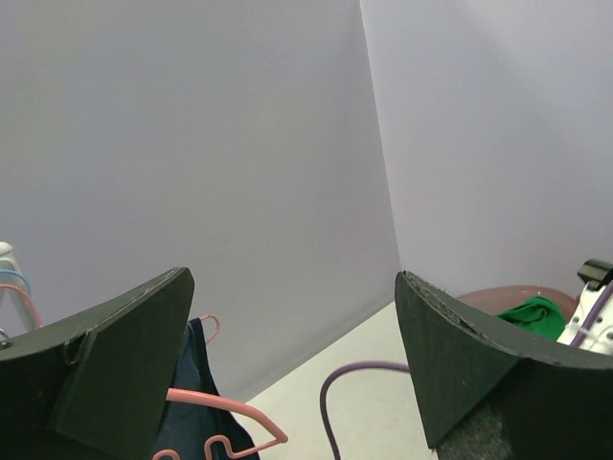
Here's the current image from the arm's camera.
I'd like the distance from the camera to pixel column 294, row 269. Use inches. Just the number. 40.0
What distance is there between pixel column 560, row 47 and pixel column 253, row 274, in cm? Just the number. 81.7
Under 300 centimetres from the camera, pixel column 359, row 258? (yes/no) yes
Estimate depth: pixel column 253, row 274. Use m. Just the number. 0.942
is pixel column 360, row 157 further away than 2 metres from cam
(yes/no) no
